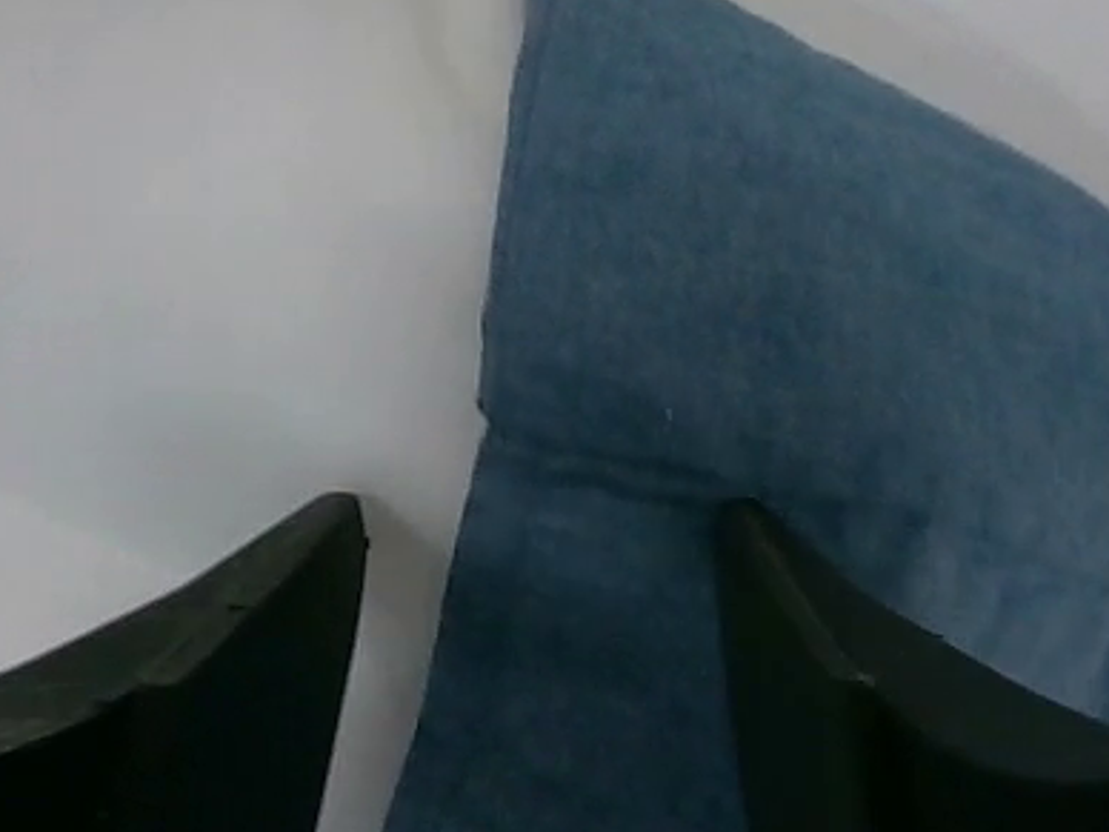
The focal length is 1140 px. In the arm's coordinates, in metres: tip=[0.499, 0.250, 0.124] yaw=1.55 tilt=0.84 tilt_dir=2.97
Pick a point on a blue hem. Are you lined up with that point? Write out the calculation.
Blue hem: pixel (841, 333)
Going straight down, the gripper lands at: (539, 539)
Offset right in the image ~ 0.042 m
Offset up in the image ~ 0.027 m
Image right, in the arm's axes = (cos(yaw), sin(yaw)) = (cos(1.55), sin(1.55)) = (0.021, 1.000)
Image up, in the arm's axes = (-sin(yaw), cos(yaw)) = (-1.000, 0.021)
Move = offset right * image right + offset up * image up = 0.042 * (0.021, 1.000) + 0.027 * (-1.000, 0.021) = (-0.026, 0.043) m
Target = tip + move = (0.499, 0.250) + (-0.026, 0.043) = (0.473, 0.293) m
Length of the move = sqrt((-0.026)**2 + 0.043**2) = 0.050 m
Lined up (within 0.02 m)? 0.050 >= 0.02, so no
